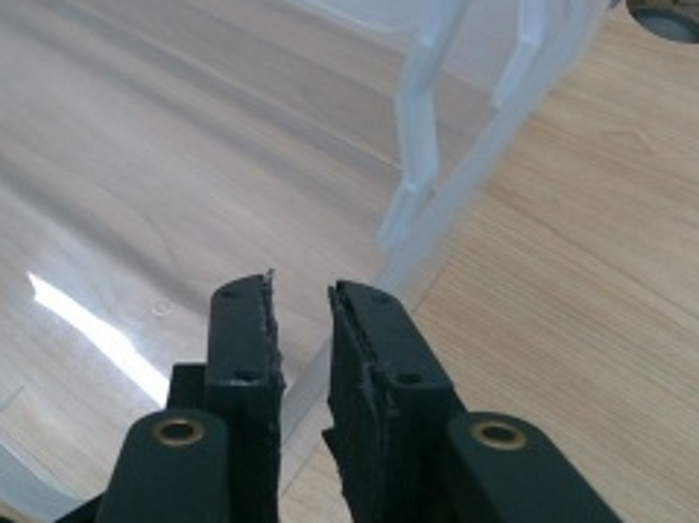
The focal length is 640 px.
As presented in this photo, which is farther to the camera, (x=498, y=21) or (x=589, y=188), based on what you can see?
(x=498, y=21)

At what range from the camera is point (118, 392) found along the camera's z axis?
0.679 feet

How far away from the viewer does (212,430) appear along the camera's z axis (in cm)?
7.1

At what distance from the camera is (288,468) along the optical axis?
0.200m

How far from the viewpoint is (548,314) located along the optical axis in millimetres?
245

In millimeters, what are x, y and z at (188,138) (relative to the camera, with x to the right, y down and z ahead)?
(-70, -54, 273)

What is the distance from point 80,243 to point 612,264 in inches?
8.08

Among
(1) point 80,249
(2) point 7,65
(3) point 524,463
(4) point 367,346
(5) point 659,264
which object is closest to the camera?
(3) point 524,463

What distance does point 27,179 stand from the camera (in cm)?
25.2

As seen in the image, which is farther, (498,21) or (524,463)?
(498,21)

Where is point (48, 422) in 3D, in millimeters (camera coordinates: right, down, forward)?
(-101, 54, 198)

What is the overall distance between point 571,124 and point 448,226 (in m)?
0.083

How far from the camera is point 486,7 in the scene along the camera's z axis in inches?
12.98

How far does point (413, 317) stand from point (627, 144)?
0.430 ft

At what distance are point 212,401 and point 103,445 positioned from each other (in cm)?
14.2

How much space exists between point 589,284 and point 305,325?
0.353ft

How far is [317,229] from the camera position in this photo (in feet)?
0.832

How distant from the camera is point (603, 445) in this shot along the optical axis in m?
0.220

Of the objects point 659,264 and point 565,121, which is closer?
point 659,264

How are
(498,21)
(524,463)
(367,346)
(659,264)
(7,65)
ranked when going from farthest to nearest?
(498,21) → (7,65) → (659,264) → (367,346) → (524,463)

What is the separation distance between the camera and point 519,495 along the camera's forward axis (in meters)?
0.063

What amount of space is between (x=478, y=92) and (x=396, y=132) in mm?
47

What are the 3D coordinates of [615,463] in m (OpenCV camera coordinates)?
(0.084, 0.065, 0.217)
